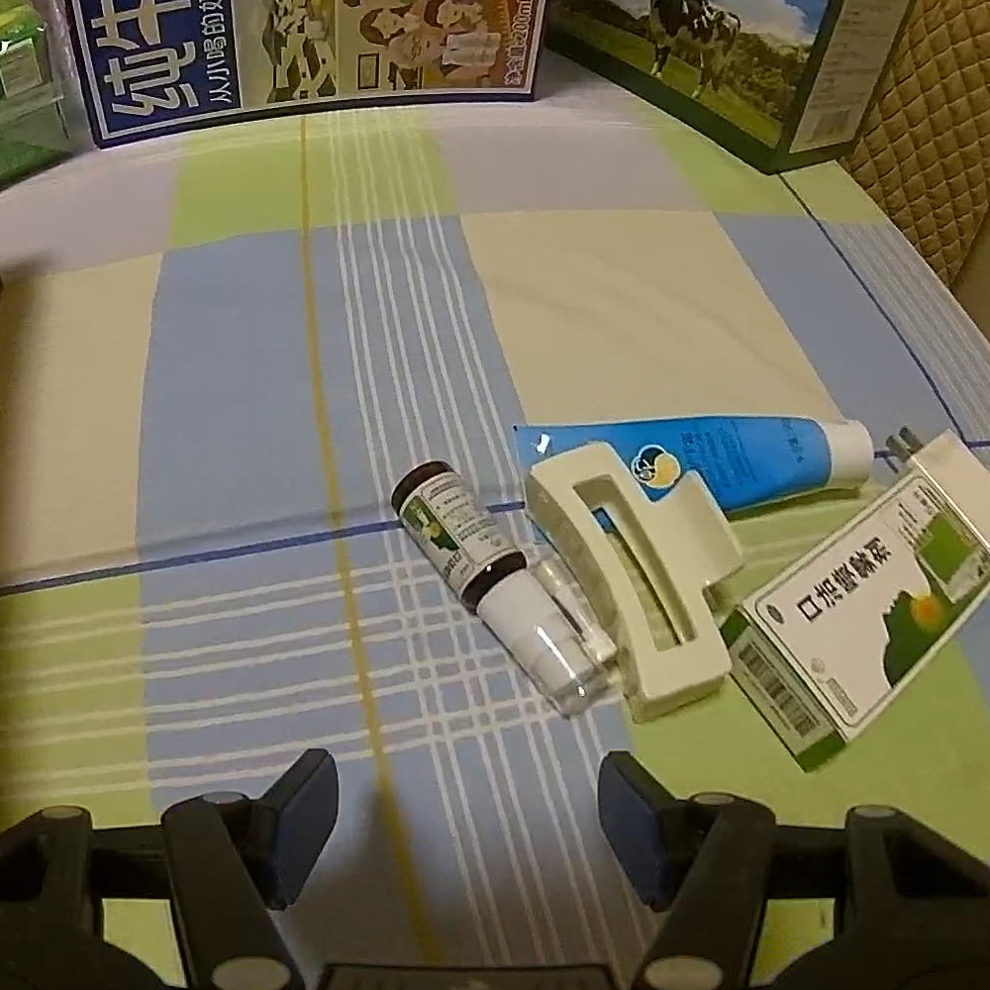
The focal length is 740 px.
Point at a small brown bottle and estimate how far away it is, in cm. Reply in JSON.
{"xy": [476, 566], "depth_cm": 22.2}
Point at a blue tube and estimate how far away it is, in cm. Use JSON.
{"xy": [725, 456], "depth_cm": 26.2}
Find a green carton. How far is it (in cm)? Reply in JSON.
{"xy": [736, 46], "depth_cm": 34.2}
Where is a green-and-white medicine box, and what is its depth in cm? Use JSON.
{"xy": [867, 614], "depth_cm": 21.4}
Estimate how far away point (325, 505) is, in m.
0.251
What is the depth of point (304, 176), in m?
0.342
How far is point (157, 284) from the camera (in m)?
0.297
